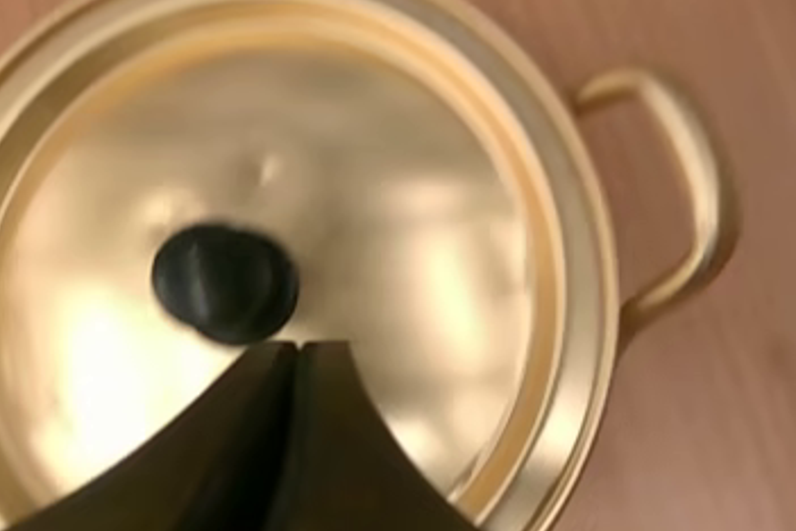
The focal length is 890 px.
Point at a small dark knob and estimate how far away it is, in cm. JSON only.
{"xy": [223, 280], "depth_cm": 18.0}
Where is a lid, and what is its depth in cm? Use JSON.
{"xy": [293, 125], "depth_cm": 22.4}
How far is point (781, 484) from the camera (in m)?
0.244
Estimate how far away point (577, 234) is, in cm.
20.2
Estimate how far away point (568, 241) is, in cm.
20.3
